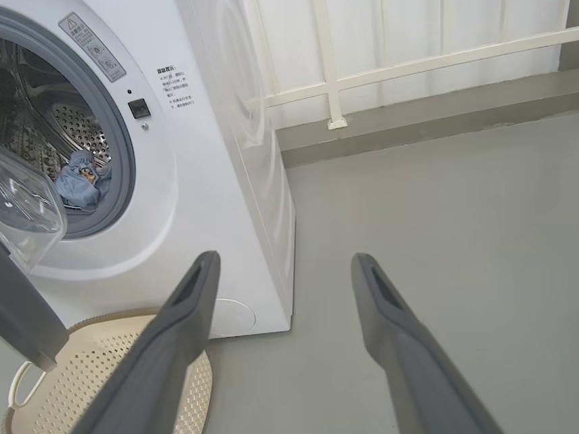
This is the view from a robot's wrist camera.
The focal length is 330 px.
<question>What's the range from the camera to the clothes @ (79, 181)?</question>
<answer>about 50.3 cm</answer>
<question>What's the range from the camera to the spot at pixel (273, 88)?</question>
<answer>about 110.0 cm</answer>
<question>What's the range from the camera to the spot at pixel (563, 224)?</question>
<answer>about 65.4 cm</answer>
